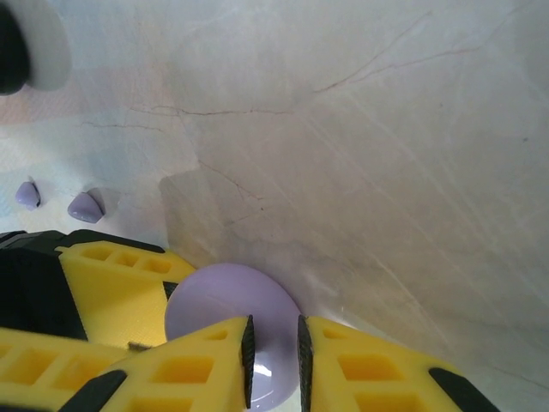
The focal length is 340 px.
In this picture, how far from the camera is the surface at x=63, y=393 in centimeters? Number only.

7.4

please estimate depth for the surface at x=63, y=394
(in centimeters) Number only.

7.4

For this image, determine the depth of the surface at x=173, y=16. (in centimeters) Number only.

9.6

Estimate depth: the surface at x=430, y=154. (in centimeters) Number only.

6.6

The surface at x=237, y=302 vs the surface at x=388, y=53, which is nearer the lens?

surface at x=388, y=53

Need depth of the surface at x=326, y=307 from the camera. (in centimeters) Number only.

9.9

Distance of the surface at x=63, y=393 relative to the surface at x=237, y=302 in centimeters? Number only.

4.6

